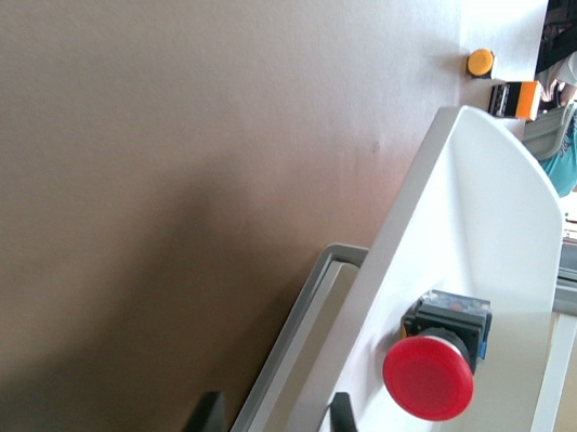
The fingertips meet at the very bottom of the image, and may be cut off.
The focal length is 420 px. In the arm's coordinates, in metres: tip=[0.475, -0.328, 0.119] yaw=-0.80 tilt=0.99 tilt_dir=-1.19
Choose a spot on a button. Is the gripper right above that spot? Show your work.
Button: pixel (430, 370)
Where the gripper would land: (96, 318)
Offset right in the image ≈ 0.062 m
Offset up in the image ≈ -0.001 m
Image right, in the arm's axes = (cos(yaw), sin(yaw)) = (cos(-0.80), sin(-0.80)) = (0.697, -0.717)
Image up, in the arm's axes = (-sin(yaw), cos(yaw)) = (0.717, 0.697)
Move = offset right × image right + offset up × image up = 0.062 × (0.697, -0.717) + (-0.001) × (0.717, 0.697) = (0.042, -0.045) m
New position = tip + move = (0.475, -0.328) + (0.042, -0.045) = (0.517, -0.373) m
Length of the move = √(0.042² + (-0.045)²) = 0.062 m
Lined up (within 0.02 m)? 0.062 ≥ 0.02, so no
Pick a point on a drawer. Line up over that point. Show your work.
Drawer: pixel (473, 208)
Where the gripper would land: (96, 318)
Offset right in the image ≈ 0.199 m
Offset up in the image ≈ 0.035 m
Image right, in the arm's axes = (cos(yaw), sin(yaw)) = (cos(-0.80), sin(-0.80)) = (0.697, -0.717)
Image up, in the arm's axes = (-sin(yaw), cos(yaw)) = (0.717, 0.697)
Move = offset right × image right + offset up × image up = 0.199 × (0.697, -0.717) + 0.035 × (0.717, 0.697) = (0.164, -0.118) m
New position = tip + move = (0.475, -0.328) + (0.164, -0.118) = (0.639, -0.446) m
Length of the move = √(0.164² + (-0.118)²) = 0.202 m
Lined up to begin with (within 0.02 m)? 0.202 ≥ 0.02, so no
